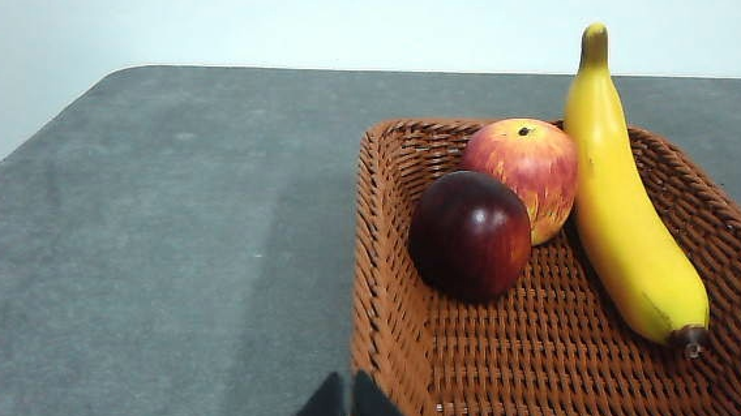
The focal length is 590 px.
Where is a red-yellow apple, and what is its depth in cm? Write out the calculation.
Location: (525, 168)
Endpoints: (492, 124), (569, 210)
Size in pixels = sqrt((569 - 492)^2 + (210 - 124)^2) = 115 px
Actual size ≈ 6.8 cm
Depth = focal length * actual size / size in pixels = 590 * 6.8 / 115 = 34.9 cm
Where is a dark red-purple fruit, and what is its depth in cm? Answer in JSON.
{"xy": [470, 234], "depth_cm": 29.3}
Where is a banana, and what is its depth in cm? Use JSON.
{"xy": [626, 213], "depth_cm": 32.3}
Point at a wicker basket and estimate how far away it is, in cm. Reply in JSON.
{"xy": [418, 378], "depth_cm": 25.8}
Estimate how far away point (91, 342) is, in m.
0.30
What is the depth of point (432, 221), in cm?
30.4
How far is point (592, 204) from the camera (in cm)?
34.0
